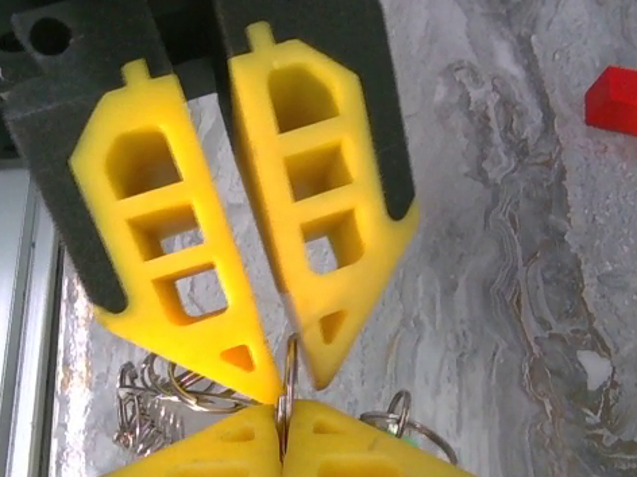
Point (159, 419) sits 27 centimeters from the camera.
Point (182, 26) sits 10 centimeters from the camera.
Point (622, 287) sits 32 centimeters from the camera.
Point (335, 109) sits 9 centimeters from the camera.
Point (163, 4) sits 9 centimeters from the camera.
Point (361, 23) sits 9 centimeters from the camera.
